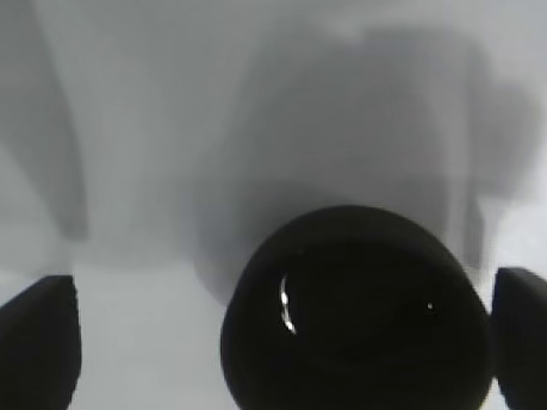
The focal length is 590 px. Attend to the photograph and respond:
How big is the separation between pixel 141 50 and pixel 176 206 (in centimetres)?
3.9

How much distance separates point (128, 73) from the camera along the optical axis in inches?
5.28

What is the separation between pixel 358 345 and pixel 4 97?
0.102m

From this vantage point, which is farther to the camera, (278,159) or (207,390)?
(207,390)

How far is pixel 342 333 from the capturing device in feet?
0.479

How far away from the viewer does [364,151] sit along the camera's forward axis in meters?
0.140

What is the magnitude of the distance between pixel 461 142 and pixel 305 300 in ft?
0.171

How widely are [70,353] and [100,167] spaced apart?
0.141 ft

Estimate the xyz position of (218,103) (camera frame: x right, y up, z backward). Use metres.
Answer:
(-0.013, 0.024, -0.136)

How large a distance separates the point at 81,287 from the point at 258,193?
0.054 meters

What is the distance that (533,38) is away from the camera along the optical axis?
128 mm

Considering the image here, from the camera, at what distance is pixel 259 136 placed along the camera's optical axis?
0.457ft

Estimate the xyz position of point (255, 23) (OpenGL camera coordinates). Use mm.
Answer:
(-4, 40, -128)

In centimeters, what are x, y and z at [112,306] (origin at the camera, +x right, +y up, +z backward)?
(-4.2, -2.7, -16.0)

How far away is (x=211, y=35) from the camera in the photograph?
0.130 meters

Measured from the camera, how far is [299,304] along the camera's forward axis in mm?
145

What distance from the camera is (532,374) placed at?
0.369 ft

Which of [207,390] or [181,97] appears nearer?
[181,97]

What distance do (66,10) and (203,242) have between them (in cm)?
6.4

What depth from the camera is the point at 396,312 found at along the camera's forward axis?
0.105 m
